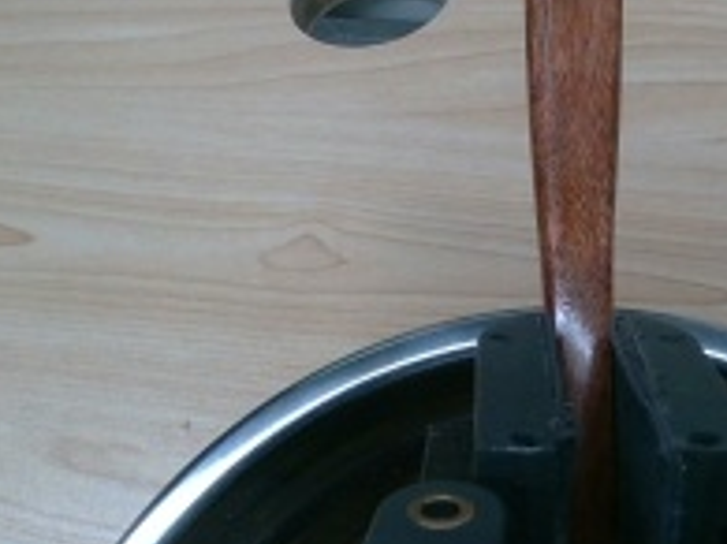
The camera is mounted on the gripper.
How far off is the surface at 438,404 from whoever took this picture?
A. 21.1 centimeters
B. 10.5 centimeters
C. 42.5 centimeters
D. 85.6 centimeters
B
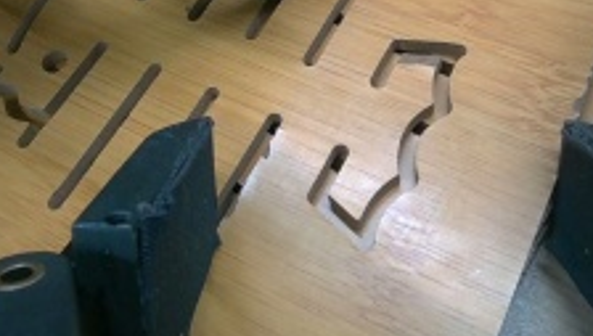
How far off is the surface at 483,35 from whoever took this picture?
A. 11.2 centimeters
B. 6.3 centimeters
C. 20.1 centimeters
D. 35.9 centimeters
A
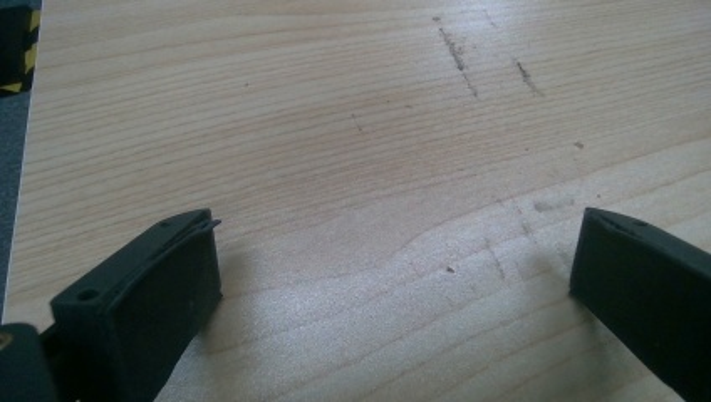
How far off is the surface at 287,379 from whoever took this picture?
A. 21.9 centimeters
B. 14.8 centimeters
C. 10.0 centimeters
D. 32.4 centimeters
C
